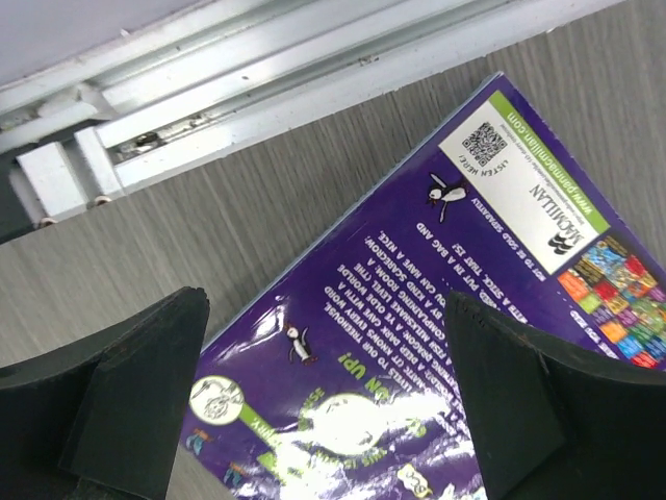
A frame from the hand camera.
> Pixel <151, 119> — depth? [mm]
Somewhere near 170 mm.
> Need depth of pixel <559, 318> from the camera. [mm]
Close to 159 mm.
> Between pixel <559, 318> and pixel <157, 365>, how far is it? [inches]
About 5.7 in, straight-line.
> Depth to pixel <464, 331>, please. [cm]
Its depth is about 12.9 cm.
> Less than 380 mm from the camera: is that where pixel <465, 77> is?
Yes.
